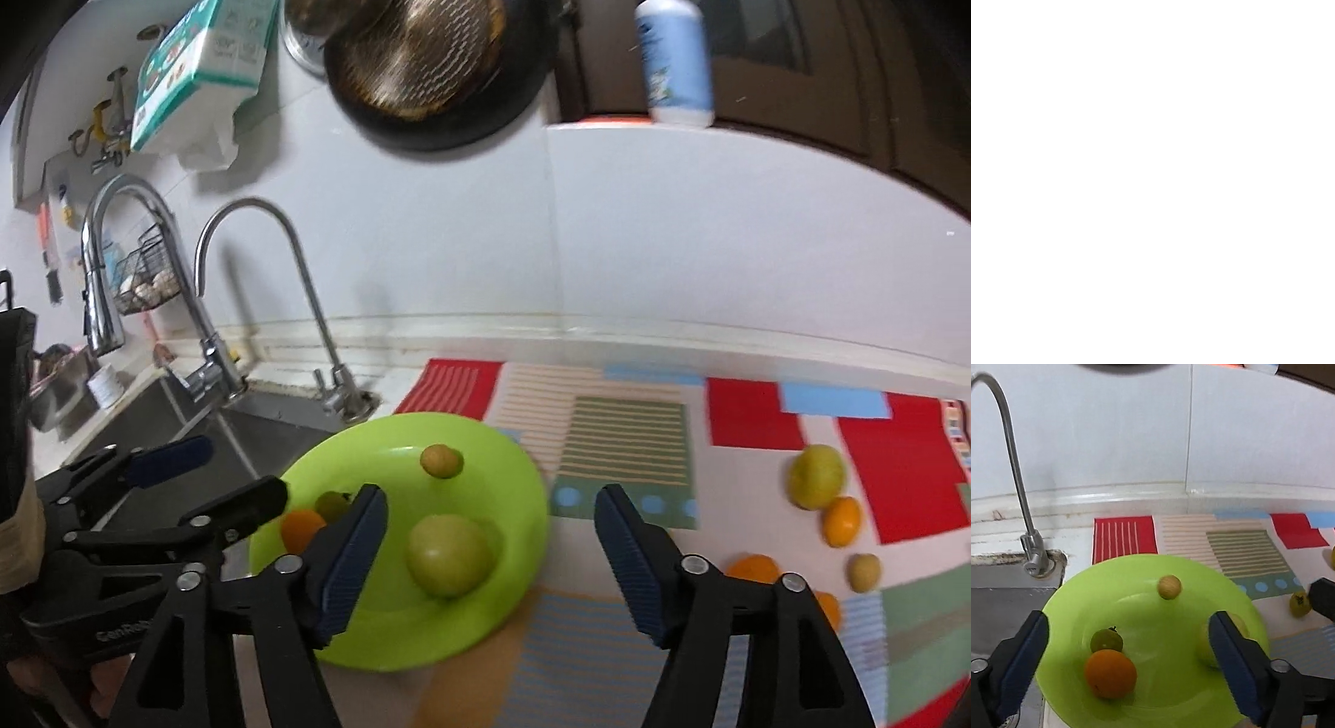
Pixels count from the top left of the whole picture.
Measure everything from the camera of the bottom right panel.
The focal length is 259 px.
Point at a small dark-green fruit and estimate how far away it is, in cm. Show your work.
Location: (1107, 640)
Edges: (1090, 640), (1122, 639)
Span in pixels = √((1122 - 1090)² + (640 - 639)²) = 32 px
Physical span ≈ 2.8 cm
Distance from the camera = focal length · physical span / span in pixels = 259 · 2.8 / 32 = 22.7 cm
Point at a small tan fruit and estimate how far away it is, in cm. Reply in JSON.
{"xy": [1170, 587], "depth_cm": 26.6}
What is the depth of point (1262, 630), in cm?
22.3
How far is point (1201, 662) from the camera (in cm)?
21.1
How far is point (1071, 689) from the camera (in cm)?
18.5
